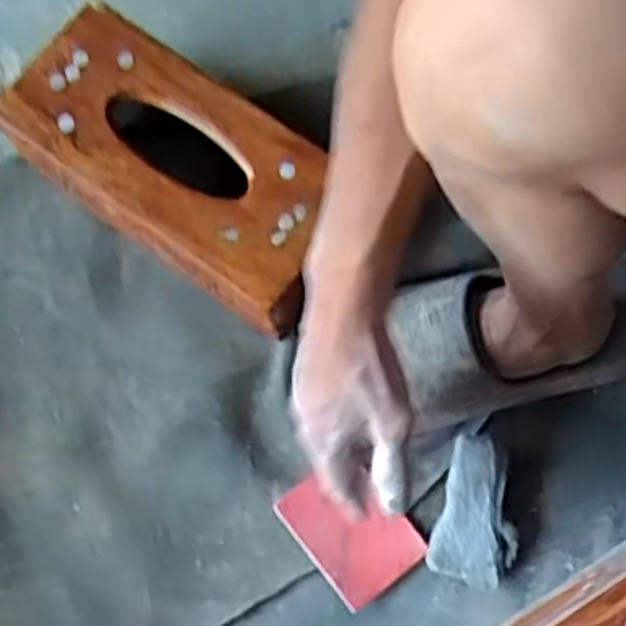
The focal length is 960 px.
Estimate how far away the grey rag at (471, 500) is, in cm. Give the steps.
Endpoints: (490, 433), (452, 578)
True size ≈ 11.2 cm
Size in the image = √((490 − 452)² + (578 − 433)²) = 150 px
Depth = focal length × true size ÷ size in the image = 960 × 11.2 ÷ 150 = 71.7 cm
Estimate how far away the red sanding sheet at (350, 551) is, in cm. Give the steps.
Endpoints: (309, 475), (393, 585)
True size ≈ 10.4 cm
Size in the image = √((393 − 309)² + (585 − 475)²) = 138 px
Depth = focal length × true size ÷ size in the image = 960 × 10.4 ÷ 138 = 72.3 cm
